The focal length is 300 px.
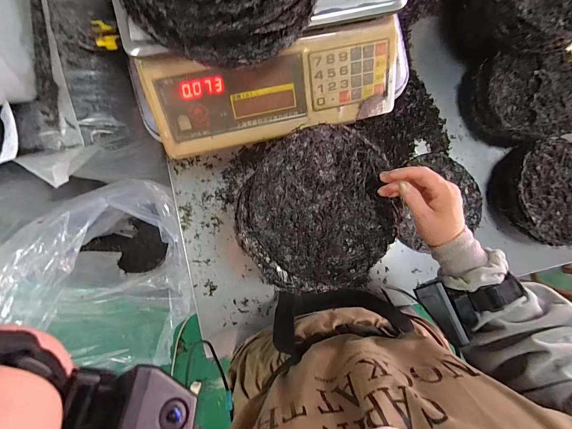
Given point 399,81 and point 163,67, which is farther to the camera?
point 399,81

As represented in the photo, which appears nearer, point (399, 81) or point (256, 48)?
point (256, 48)

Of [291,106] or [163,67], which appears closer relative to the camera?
[163,67]

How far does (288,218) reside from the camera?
0.38 meters

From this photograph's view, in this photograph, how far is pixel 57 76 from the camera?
1.309ft

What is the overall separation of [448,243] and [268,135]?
26.1cm

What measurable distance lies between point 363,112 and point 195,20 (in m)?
0.25

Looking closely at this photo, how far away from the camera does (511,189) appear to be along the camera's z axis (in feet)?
1.84

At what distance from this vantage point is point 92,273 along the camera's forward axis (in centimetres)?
90.6

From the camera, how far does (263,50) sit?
302 mm

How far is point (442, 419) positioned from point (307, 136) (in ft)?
1.00

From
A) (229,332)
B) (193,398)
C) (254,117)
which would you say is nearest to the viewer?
(193,398)

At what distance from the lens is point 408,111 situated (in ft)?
1.98

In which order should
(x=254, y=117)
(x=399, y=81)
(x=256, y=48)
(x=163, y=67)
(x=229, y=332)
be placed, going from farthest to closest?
(x=229, y=332)
(x=399, y=81)
(x=254, y=117)
(x=163, y=67)
(x=256, y=48)

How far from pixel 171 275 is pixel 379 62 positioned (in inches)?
22.39

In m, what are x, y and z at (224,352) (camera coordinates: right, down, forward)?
(-0.114, 0.256, 0.574)

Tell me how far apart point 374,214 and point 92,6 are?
51.1 cm

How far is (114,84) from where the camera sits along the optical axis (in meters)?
0.44

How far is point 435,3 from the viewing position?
2.056ft

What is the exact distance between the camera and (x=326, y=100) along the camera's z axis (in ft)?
1.31

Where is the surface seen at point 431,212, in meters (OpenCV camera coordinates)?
(0.159, -0.003, 0.325)

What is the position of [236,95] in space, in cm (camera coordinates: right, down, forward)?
(-6.4, -15.2, 37.7)

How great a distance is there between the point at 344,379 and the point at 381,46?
38.0cm
